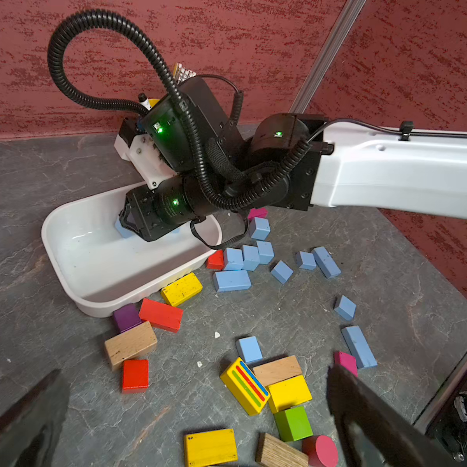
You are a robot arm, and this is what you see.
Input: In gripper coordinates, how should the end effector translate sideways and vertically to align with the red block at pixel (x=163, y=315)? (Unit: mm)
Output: left by 49, down by 181
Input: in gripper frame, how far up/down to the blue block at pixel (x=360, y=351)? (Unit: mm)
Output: down by 268
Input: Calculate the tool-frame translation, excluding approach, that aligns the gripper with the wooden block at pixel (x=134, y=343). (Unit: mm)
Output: left by 79, down by 177
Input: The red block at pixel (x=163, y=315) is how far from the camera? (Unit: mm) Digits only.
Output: 374
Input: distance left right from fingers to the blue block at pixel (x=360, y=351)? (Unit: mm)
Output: right by 265
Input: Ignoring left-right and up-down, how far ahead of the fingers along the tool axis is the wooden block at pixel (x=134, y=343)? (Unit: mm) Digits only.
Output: 172
